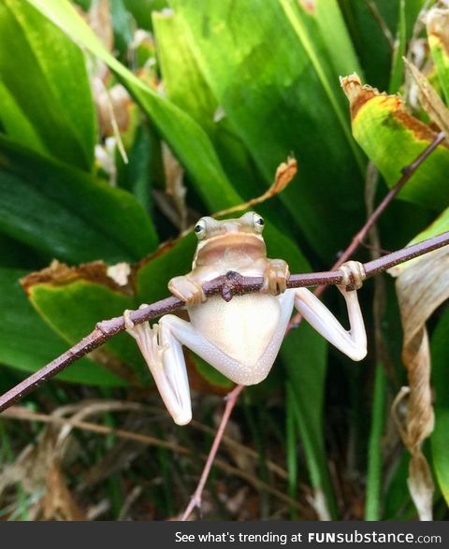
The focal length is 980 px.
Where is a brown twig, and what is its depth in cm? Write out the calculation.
Location: (353, 250)
Edge pixels: (184, 513), (440, 132)
Size in pixels = sqrt((440 - 184)^2 + (513 - 132)^2) = 459 px
True size ≈ 14.5 cm
Depth = focal length * true size / size in pixels = 980 * 14.5 / 459 = 31.0 cm
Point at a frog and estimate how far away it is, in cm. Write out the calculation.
Location: (241, 316)
Edge pixels: (140, 350), (361, 266)
Size in pixels = sqrt((361 - 140)^2 + (350 - 266)^2) = 236 px
True size ≈ 6.2 cm
Depth = focal length * true size / size in pixels = 980 * 6.2 / 236 = 25.7 cm
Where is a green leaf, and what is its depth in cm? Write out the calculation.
Location: (309, 402)
Edge pixels: (299, 325), (333, 518)
Size in pixels = sqrt((333 - 299)^2 + (518 - 325)^2) = 196 px
True size ≈ 7.3 cm
Depth = focal length * true size / size in pixels = 980 * 7.3 / 196 = 36.5 cm
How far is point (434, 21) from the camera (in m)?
0.30
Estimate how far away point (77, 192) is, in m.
0.35
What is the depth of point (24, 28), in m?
0.33
